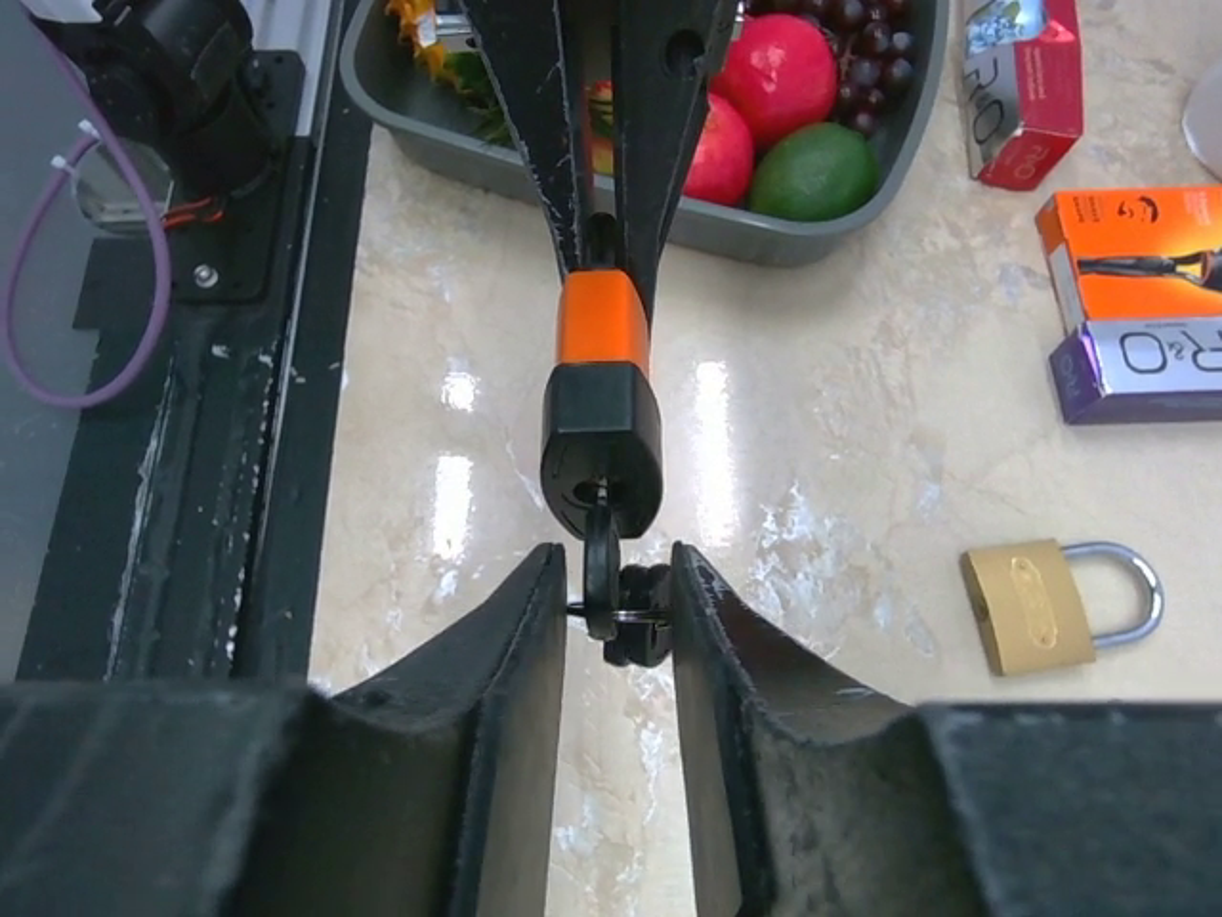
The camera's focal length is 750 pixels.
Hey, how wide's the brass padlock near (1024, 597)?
63 mm.
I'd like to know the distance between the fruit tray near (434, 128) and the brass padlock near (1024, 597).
418 mm.
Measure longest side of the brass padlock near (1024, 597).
103 mm.
